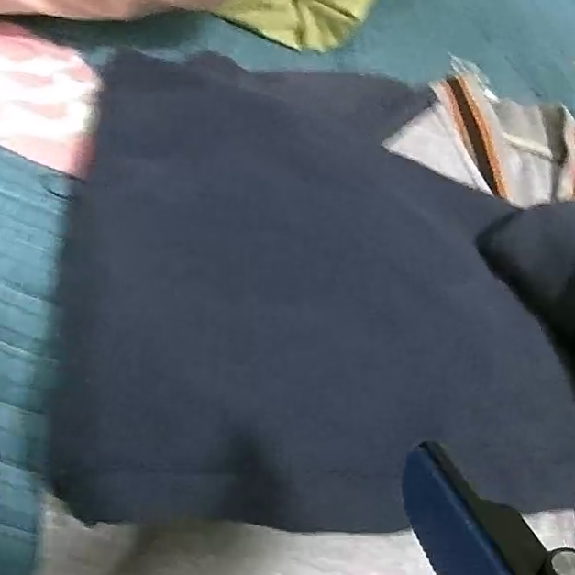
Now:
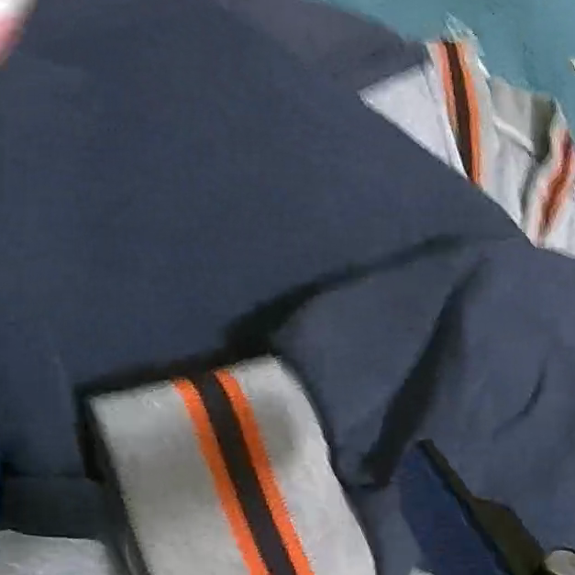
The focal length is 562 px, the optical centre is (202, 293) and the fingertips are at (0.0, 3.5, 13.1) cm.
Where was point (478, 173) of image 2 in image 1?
[502, 188]
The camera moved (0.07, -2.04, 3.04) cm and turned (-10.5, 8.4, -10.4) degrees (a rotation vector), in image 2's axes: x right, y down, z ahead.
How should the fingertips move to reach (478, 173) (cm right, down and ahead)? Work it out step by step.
Match in image 1: (502, 188)
Lens distortion: too large to triangulate
Depth: about 22.1 cm
Right of the camera: about 12.1 cm
Down from the camera: about -5.2 cm
From the fingertips = (right, down, depth) - fingertips = (12.1, -5.2, 22.1) - (0.0, 3.5, 13.1) = (12.1, -8.7, 9.0) cm
If I closed now, would that point be between the fingertips? no
